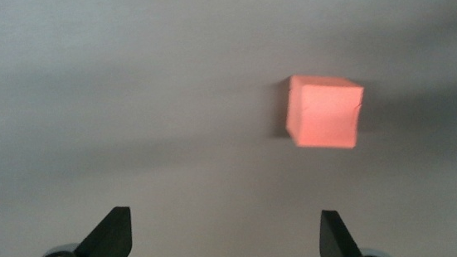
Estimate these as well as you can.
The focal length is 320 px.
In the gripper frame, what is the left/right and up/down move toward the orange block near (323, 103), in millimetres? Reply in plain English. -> To line the gripper up with the orange block near (323, 103) in its own frame, it should move 85 mm to the right and 52 mm up.
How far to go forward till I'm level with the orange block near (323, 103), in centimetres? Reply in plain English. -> Only counting the approach direction, the orange block near (323, 103) is forward of the fingertip plane by 15.1 cm.
